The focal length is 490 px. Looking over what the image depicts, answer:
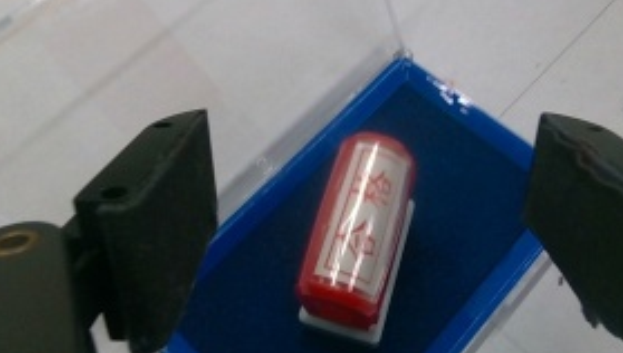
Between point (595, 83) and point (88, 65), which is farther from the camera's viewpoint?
point (88, 65)

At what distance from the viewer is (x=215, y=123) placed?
19.8cm

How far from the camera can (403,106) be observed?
0.175m

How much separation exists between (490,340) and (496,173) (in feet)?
0.181

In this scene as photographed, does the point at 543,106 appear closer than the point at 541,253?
No

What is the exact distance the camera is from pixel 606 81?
0.186 meters

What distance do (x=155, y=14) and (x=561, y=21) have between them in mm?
178

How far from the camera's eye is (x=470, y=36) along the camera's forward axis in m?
0.202

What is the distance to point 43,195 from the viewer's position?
192 mm

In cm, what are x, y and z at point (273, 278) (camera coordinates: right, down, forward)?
(-1.2, 3.3, 15.5)

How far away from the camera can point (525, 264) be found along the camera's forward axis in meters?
0.146

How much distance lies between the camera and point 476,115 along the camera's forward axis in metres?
0.168

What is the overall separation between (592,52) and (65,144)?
0.712 feet

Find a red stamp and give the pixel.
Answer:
(358, 229)

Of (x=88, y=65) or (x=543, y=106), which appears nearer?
(x=543, y=106)

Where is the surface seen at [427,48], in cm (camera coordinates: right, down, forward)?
(4.9, -5.4, 20.2)

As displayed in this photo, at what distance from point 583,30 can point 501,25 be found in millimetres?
34

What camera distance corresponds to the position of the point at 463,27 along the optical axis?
204 mm
